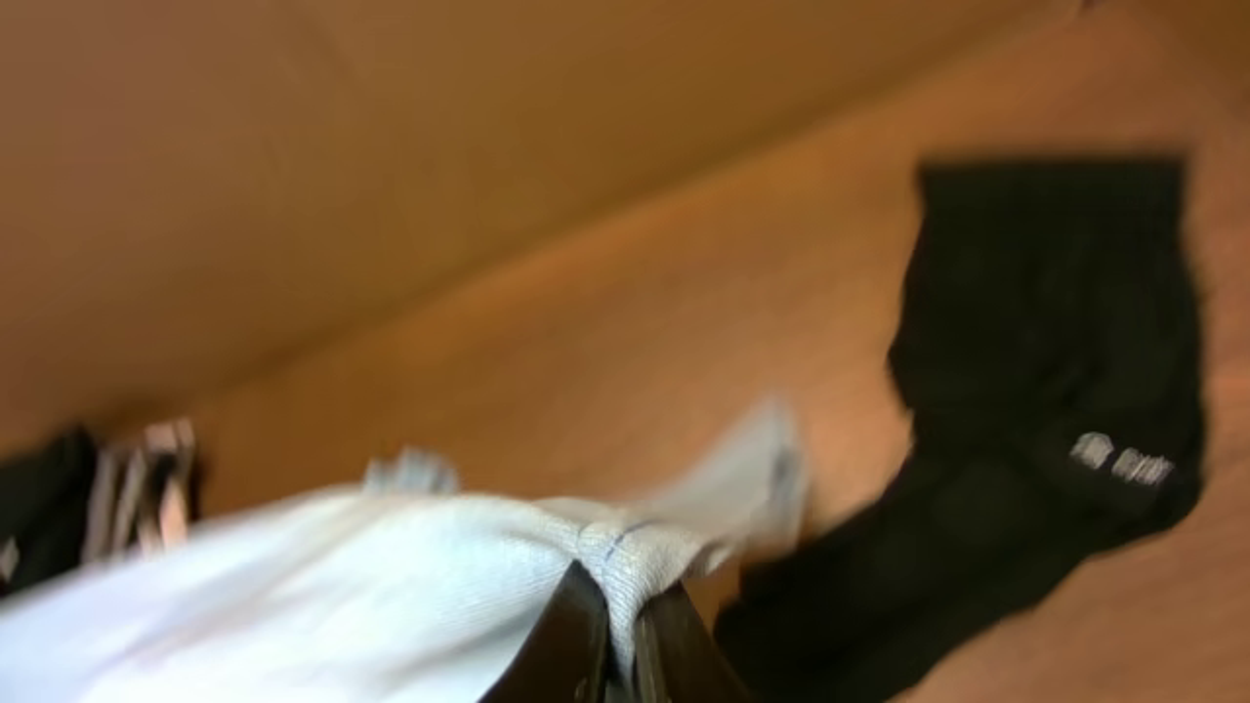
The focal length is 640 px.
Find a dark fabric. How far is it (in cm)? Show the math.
Position in the image: (49, 475)
Edge pixels: (47, 444), (47, 578)
Size in the image = 578 - 444 = 134 px
Physical size ≈ 14.2 cm
Distance = focal length · physical size / size in the image = 640 · 14.2 / 134 = 67.8 cm
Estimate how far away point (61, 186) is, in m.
0.514
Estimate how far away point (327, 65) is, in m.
0.493
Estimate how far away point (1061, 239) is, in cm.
53.1
